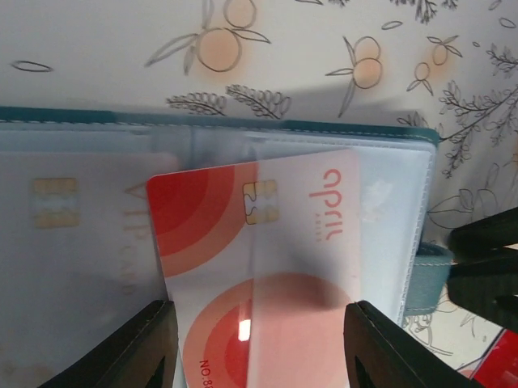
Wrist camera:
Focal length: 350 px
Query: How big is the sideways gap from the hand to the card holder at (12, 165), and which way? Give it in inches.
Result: Just about 2.2 inches left.
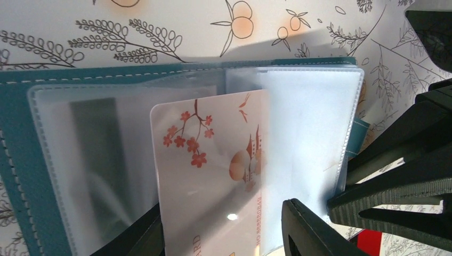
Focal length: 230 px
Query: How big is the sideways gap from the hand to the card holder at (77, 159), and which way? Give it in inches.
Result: Just about 2.1 inches left.
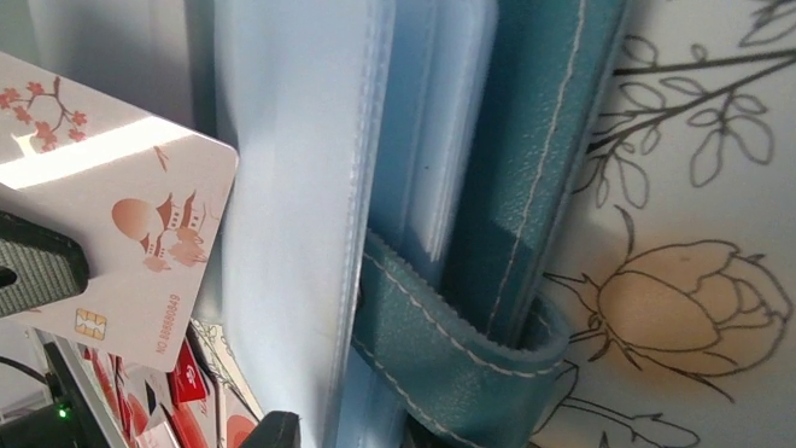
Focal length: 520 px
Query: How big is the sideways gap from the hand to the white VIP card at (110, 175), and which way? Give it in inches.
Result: Just about 2.2 inches left.
